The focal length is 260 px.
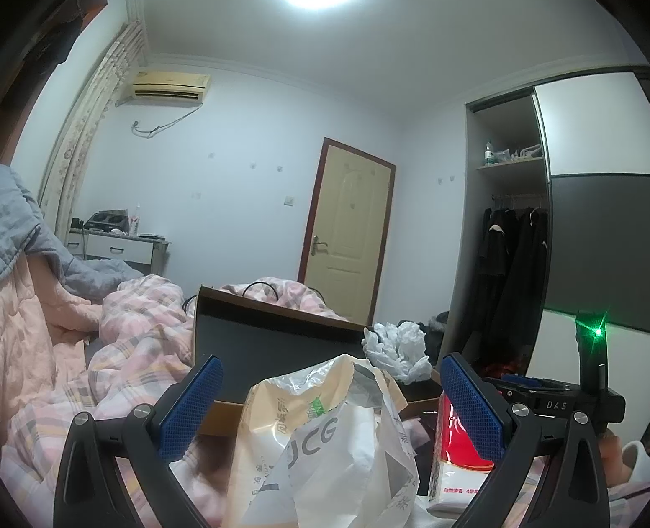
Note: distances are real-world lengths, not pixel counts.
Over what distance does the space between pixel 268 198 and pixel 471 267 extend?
5.226 feet

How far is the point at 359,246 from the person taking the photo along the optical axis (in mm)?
2390

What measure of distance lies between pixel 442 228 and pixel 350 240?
836mm

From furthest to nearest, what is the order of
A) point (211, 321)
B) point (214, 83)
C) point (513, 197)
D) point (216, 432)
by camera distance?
point (214, 83) → point (513, 197) → point (211, 321) → point (216, 432)

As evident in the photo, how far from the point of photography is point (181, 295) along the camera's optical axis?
1.684 ft

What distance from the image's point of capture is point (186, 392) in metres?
0.08

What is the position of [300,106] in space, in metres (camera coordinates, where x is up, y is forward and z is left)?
(1.475, 2.075, 0.236)

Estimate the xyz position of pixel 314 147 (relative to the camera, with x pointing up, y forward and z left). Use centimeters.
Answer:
(106.1, 216.3, 9.4)

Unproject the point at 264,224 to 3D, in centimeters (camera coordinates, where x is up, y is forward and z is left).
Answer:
(32.0, 203.7, 49.2)

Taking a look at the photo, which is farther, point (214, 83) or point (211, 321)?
point (214, 83)

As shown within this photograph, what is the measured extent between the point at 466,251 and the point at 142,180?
7.465 ft

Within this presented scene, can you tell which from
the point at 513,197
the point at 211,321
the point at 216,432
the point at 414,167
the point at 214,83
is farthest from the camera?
the point at 414,167

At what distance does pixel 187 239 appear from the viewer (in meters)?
1.79

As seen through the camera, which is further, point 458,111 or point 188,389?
point 458,111

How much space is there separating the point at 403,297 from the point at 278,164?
1.57 metres

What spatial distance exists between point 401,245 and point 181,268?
1.90 meters

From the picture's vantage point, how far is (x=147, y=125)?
1537mm

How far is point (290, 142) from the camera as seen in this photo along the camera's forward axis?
6.797ft

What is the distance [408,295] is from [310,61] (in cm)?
227.7

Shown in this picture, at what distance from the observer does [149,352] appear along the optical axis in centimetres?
18.9

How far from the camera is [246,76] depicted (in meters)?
1.84

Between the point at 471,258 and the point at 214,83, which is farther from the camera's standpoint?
the point at 214,83

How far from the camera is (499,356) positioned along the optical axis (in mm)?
1089
